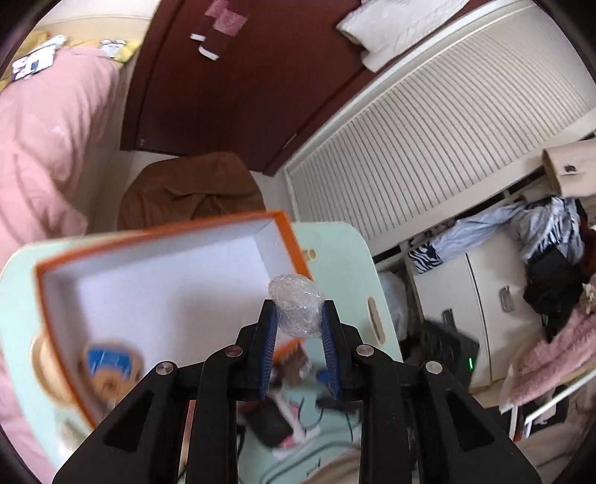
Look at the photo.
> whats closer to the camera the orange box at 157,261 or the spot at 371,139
That's the orange box at 157,261.
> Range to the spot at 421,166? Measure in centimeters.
60.4 cm or so.
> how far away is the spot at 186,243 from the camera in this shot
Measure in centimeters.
About 20.3 cm.
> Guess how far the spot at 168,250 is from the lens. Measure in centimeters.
The depth is 19.5 cm.
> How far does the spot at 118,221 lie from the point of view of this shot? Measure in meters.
It's about 0.497 m away.
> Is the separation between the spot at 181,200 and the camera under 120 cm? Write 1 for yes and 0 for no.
1
